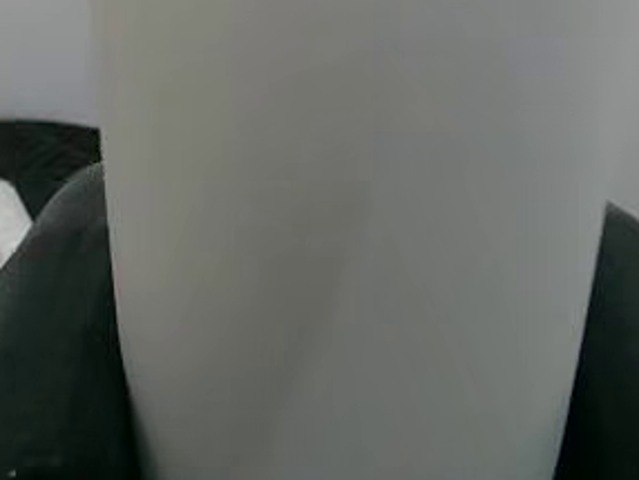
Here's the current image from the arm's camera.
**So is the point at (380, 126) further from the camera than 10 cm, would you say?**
no

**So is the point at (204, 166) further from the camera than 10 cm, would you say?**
no

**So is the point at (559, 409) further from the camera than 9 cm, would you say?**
no

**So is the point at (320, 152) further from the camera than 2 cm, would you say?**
yes

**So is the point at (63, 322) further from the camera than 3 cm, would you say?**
yes

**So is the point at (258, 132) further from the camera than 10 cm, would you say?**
no

